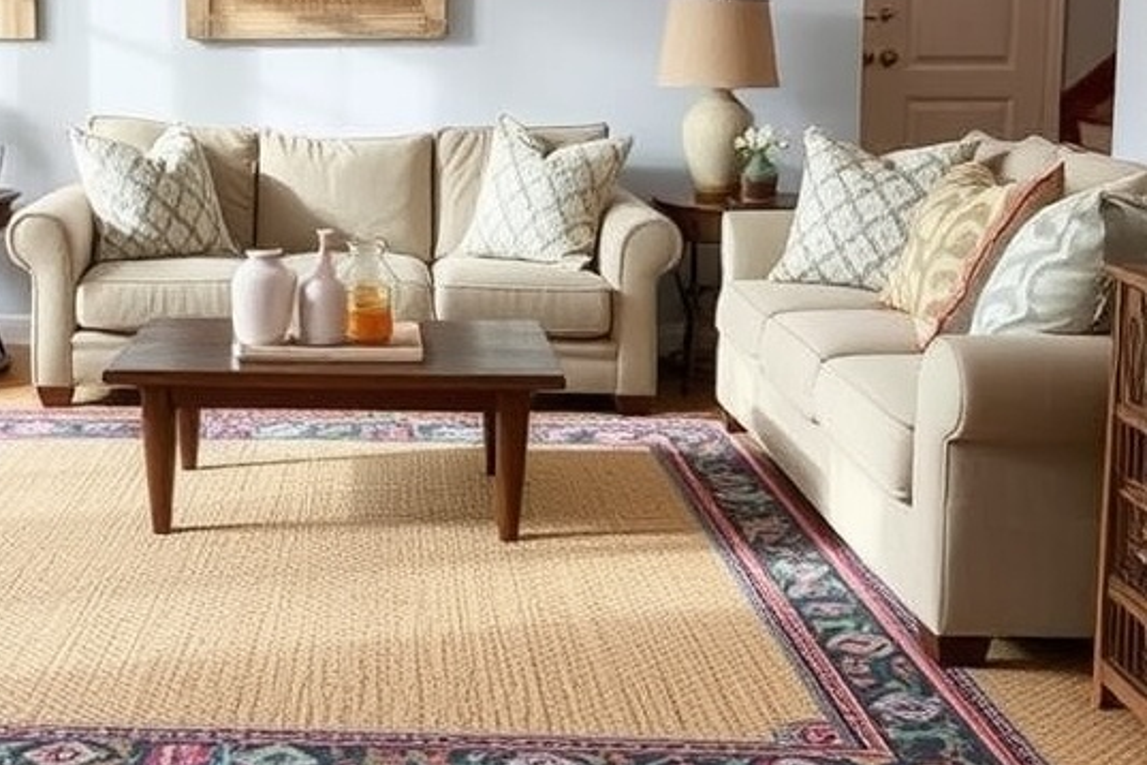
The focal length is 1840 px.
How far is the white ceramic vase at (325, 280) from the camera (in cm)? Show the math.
Endpoints: (322, 229), (322, 347)
Real size ≈ 27.2 cm
Size in the image = 347 - 229 = 118 px
Distance = focal length * real size / size in the image = 1840 * 27.2 / 118 = 424.1 cm
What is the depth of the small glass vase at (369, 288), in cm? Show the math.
Endpoints: (366, 242), (372, 347)
Real size ≈ 24.3 cm
Size in the image = sqrt((372 - 366)^2 + (347 - 242)^2) = 105 px
Distance = focal length * real size / size in the image = 1840 * 24.3 / 105 = 425.8 cm
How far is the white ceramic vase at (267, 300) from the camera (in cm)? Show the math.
Endpoints: (261, 250), (261, 348)
Real size ≈ 22.6 cm
Size in the image = 348 - 250 = 98 px
Distance = focal length * real size / size in the image = 1840 * 22.6 / 98 = 424.3 cm
